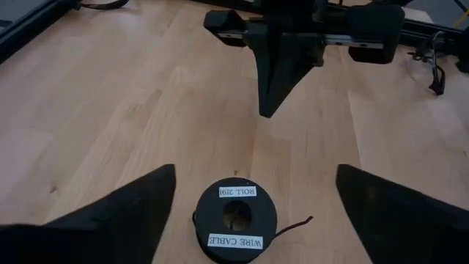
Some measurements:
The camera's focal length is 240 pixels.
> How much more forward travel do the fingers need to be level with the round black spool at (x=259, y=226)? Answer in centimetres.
6.0 cm.
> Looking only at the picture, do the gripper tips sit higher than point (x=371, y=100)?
No.
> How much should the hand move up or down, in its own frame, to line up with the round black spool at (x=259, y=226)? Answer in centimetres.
8.1 cm down.
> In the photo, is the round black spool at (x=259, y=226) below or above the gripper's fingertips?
Below.
